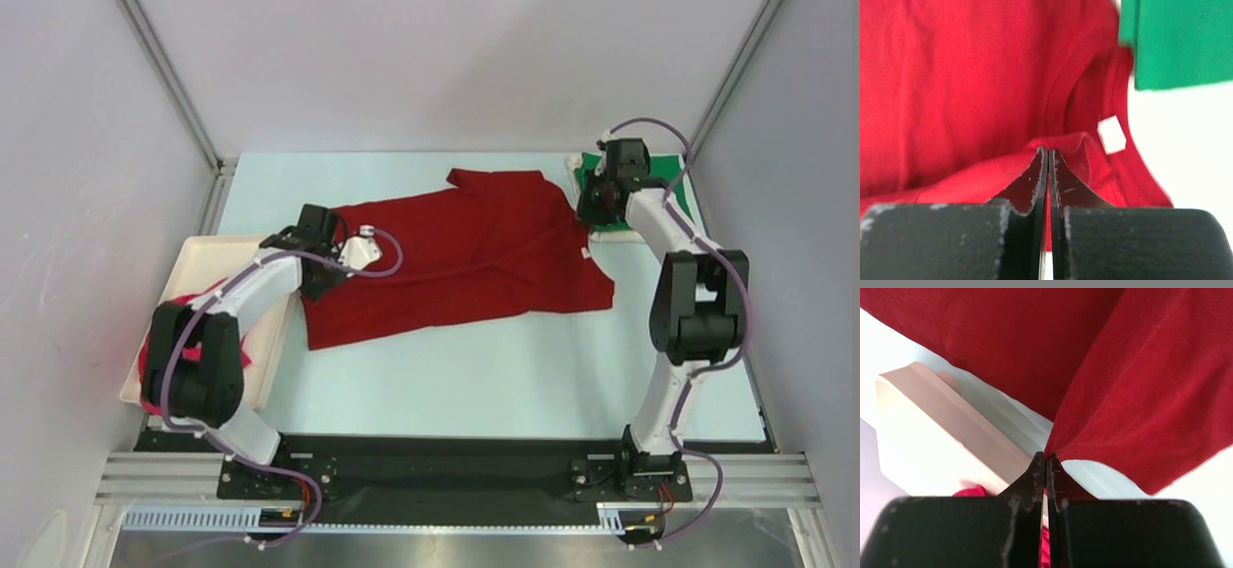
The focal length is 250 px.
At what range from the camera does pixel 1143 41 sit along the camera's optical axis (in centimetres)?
17.8

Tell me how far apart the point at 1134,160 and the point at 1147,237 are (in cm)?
20.7

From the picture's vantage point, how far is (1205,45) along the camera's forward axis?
0.167m

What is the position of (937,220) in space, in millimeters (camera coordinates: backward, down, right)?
(-35, 12, -16)

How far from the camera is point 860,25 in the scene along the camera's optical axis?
0.912 ft

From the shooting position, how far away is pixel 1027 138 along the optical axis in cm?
26.8

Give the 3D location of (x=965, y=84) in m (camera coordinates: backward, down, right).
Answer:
(-0.256, -0.058, -0.085)

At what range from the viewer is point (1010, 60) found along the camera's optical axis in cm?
25.1

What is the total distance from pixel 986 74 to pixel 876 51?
0.140m

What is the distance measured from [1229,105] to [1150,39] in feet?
0.283

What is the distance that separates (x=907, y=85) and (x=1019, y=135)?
0.446 ft

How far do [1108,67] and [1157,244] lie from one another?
0.215 metres

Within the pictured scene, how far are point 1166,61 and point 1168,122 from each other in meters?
0.059

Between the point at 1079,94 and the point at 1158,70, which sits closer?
the point at 1158,70

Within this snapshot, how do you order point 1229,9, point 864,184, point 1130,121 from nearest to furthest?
1. point 1229,9
2. point 1130,121
3. point 864,184

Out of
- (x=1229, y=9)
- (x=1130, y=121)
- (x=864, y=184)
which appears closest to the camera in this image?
(x=1229, y=9)

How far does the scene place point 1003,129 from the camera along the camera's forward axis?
0.898 feet

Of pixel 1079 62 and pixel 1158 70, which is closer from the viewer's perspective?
pixel 1158 70

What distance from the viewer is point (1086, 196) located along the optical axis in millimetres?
81

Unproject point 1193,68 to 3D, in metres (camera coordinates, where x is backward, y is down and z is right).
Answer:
(-0.171, -0.051, 0.104)

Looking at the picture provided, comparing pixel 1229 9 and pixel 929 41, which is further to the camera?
pixel 929 41

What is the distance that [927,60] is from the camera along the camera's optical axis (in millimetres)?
256

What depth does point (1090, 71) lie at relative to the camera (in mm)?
235
